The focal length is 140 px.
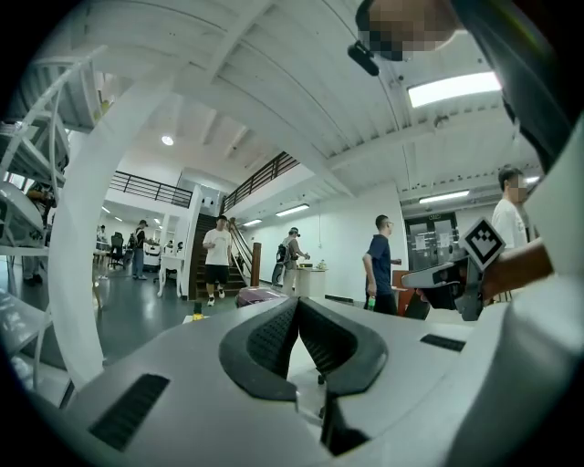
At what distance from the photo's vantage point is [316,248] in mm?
3609

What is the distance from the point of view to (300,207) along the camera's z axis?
342.0 cm

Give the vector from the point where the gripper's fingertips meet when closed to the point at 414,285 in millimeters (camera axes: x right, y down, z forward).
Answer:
(212, 45, 86)

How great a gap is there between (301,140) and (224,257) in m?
2.318

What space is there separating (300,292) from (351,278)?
1.173 m

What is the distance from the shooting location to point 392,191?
8.161ft

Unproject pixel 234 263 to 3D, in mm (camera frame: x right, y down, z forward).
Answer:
(-1780, 923, 3764)

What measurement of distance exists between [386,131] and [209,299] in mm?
3946

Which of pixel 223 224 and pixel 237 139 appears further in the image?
pixel 237 139

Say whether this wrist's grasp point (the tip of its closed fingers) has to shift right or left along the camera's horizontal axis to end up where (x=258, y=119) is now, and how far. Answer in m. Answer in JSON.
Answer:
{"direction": "left", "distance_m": 0.425}

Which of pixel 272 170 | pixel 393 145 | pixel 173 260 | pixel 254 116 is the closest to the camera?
pixel 254 116

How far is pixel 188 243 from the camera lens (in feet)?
7.182

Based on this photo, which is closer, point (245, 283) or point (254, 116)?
point (254, 116)

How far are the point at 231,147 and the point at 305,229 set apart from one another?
5.545m

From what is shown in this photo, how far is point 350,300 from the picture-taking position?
270.1cm

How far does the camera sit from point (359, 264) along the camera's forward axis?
2.748m

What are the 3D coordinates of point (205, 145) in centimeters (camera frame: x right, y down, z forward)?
(-459.0, -443.7, 565.4)

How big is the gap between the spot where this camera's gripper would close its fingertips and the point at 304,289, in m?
3.071

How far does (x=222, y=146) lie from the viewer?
5.770 m

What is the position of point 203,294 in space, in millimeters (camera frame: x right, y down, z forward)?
(-1827, 1258, 2323)

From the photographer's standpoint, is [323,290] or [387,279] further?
[323,290]

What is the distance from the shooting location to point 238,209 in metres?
4.499

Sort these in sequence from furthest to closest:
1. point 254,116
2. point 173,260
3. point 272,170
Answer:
point 272,170, point 173,260, point 254,116

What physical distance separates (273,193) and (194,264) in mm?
2242

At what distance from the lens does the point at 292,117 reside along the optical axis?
1444mm

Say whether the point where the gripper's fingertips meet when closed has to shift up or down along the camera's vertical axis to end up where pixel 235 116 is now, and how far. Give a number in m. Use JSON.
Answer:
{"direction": "up", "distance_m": 1.331}

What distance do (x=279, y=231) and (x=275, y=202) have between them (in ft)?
4.474
